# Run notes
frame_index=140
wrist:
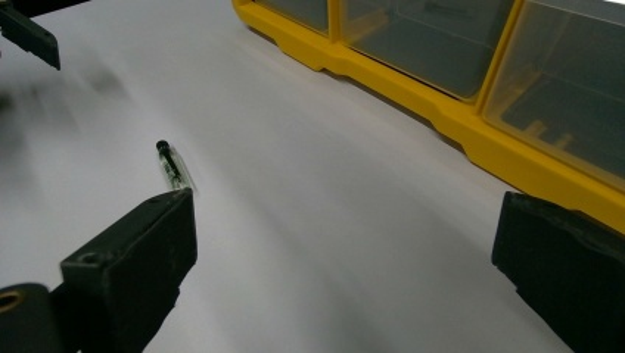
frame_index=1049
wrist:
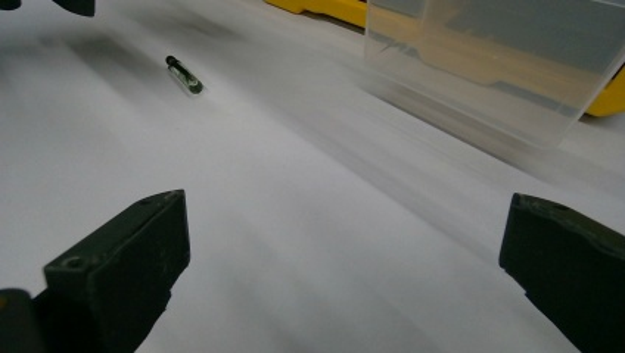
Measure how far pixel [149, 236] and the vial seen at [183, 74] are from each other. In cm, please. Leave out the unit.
20.6
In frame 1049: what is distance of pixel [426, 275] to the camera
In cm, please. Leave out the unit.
13.8
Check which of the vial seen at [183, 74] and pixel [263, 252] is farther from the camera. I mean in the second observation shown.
vial seen at [183, 74]
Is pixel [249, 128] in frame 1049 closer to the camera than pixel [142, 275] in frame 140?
no
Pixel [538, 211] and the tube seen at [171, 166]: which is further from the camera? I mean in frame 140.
tube seen at [171, 166]
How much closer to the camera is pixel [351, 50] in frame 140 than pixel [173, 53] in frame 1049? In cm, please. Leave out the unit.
3.8
